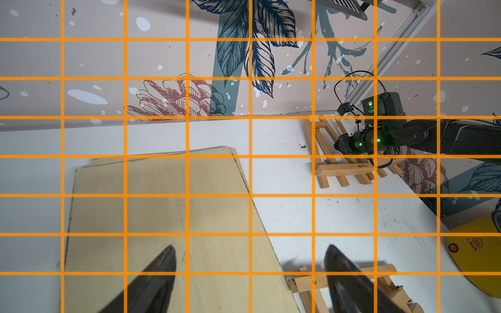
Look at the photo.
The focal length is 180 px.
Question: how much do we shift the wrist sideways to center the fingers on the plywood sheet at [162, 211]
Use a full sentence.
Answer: The TCP must translate sideways to align with the plywood sheet at [162, 211], by 15.4 cm left.

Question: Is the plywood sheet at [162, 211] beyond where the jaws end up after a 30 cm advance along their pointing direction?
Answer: no

